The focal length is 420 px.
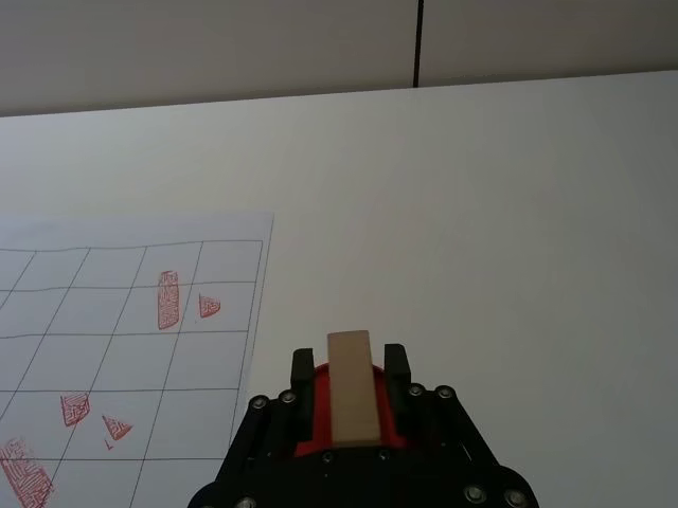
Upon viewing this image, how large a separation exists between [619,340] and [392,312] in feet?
0.41

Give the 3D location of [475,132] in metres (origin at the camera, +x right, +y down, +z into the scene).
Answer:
(0.112, -0.099, 0.338)

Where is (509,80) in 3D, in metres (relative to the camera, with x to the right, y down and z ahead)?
(0.160, -0.161, 0.385)

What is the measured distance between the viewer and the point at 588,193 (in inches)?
11.61

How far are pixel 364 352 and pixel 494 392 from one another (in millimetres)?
83

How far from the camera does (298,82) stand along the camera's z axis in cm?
38.1

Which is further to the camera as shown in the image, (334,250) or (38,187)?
(38,187)

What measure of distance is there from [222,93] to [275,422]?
33.0 cm

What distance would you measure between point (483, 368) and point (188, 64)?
0.34 metres

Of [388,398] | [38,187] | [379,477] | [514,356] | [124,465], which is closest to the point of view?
[379,477]

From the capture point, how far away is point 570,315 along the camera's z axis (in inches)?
9.33

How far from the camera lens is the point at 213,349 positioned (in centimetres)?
23.3

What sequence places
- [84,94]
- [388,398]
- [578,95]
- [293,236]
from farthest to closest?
[84,94], [578,95], [293,236], [388,398]

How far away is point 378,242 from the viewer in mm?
277

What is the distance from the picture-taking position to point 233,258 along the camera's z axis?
0.27 meters

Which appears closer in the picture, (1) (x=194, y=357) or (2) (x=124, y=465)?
(2) (x=124, y=465)

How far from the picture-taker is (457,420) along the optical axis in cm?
14.3

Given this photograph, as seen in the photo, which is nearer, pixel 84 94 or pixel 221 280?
pixel 221 280

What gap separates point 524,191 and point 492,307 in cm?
10.4

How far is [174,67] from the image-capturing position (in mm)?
368

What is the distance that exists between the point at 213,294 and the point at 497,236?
18.7 cm

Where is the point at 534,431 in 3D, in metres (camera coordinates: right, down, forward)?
(0.094, 0.084, 0.197)

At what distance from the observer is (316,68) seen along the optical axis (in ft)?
1.22
